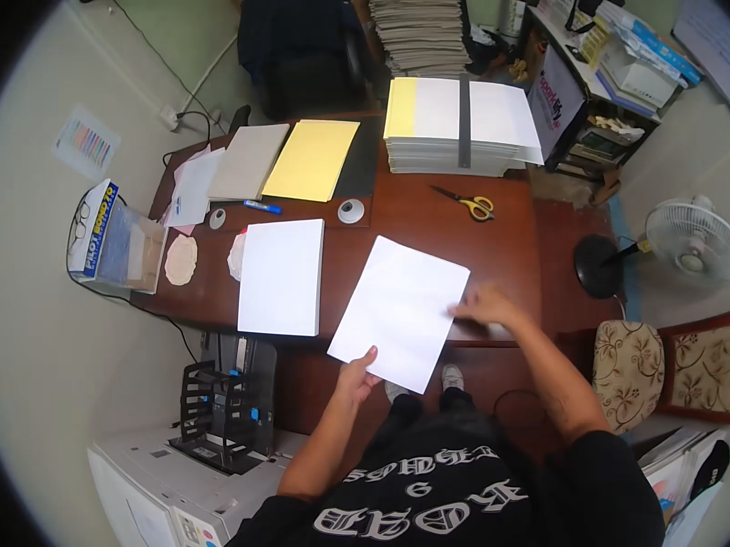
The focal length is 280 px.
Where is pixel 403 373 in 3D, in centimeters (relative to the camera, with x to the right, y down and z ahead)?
(7.4, 20.0, 53.0)

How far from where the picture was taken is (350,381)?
504 millimetres

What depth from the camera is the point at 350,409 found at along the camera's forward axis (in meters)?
0.473

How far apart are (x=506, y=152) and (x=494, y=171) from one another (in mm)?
95

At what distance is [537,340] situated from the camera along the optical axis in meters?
0.346

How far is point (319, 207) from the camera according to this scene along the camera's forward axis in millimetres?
711

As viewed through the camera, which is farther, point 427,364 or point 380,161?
point 380,161

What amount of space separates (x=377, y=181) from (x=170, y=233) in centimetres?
74.8

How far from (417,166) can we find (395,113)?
0.479ft

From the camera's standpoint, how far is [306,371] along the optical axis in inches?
40.38

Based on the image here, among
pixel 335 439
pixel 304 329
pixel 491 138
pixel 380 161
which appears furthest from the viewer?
pixel 380 161

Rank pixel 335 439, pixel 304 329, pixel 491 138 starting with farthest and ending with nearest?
pixel 304 329 > pixel 491 138 > pixel 335 439

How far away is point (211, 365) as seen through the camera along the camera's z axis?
1.021 meters

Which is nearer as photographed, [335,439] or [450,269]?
[335,439]

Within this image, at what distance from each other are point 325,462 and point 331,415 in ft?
0.309

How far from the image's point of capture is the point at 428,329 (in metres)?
0.541

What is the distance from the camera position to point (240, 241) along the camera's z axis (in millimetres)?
729

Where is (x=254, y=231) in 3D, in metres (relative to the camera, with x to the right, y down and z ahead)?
(-0.290, -0.111, 0.690)

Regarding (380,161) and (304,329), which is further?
(380,161)

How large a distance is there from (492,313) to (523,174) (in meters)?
0.446

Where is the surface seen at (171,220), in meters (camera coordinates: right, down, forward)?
(-0.708, -0.192, 0.829)

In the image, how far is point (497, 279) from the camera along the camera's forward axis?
22.63 inches

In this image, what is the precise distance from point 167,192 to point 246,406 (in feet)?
2.945
